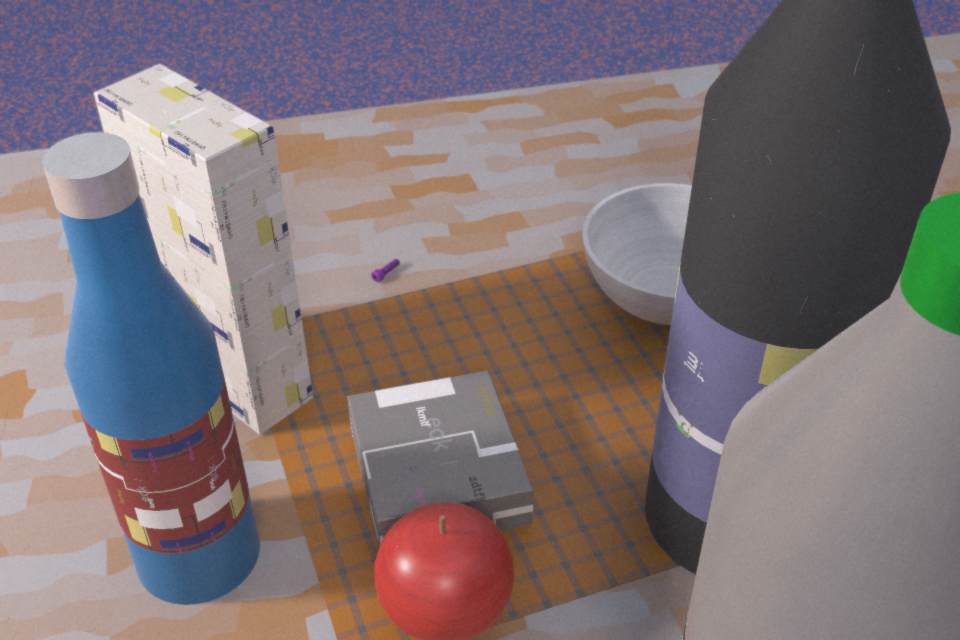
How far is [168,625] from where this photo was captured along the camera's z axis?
515mm

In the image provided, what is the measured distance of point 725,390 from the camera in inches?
17.86

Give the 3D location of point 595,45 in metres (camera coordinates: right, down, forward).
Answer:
(0.267, -0.634, 2.561)

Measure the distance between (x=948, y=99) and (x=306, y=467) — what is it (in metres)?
0.59

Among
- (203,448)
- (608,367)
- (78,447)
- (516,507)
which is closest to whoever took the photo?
(203,448)

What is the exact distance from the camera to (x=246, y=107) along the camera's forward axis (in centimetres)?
236.0

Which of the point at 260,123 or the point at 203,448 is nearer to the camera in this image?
the point at 203,448

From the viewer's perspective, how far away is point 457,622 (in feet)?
1.56

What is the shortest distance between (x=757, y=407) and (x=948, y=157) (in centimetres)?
60.5

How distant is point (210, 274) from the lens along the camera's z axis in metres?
0.54

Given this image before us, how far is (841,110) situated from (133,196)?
0.25 metres

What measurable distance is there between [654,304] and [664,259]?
8.9cm

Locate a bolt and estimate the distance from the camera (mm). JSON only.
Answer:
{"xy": [383, 271], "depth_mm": 700}

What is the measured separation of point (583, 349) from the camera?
2.142ft

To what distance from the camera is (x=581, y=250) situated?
72.5 centimetres

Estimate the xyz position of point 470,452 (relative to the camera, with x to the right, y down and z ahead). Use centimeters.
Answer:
(-0.5, 6.6, 55.5)

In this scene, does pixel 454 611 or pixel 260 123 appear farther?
pixel 260 123

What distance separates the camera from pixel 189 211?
0.52 meters
